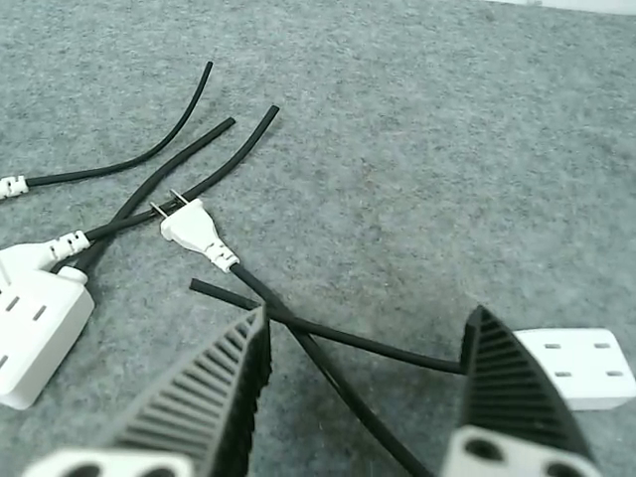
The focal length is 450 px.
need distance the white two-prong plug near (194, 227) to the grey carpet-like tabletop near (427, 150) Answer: About 14.9 cm.
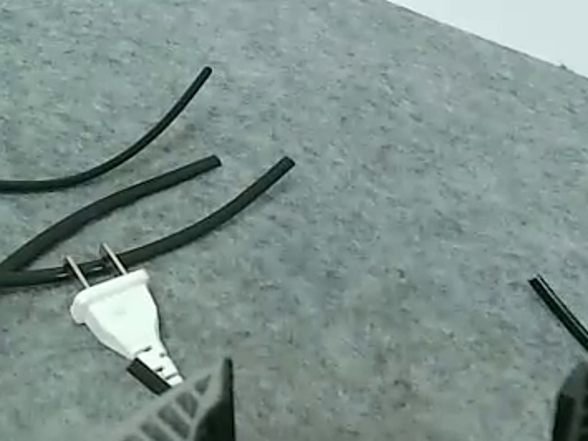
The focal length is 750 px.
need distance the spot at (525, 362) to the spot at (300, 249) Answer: About 7.9 cm.
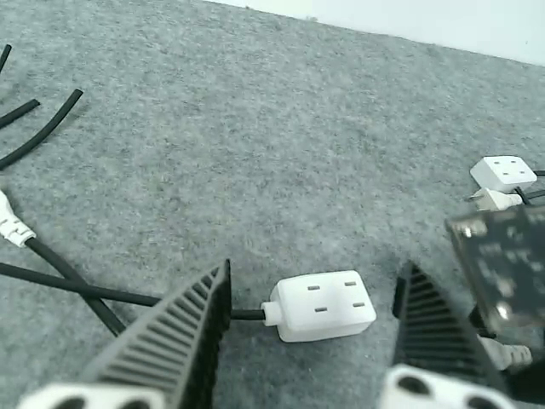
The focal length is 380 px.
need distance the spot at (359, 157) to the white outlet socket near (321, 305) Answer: About 15.0 cm.
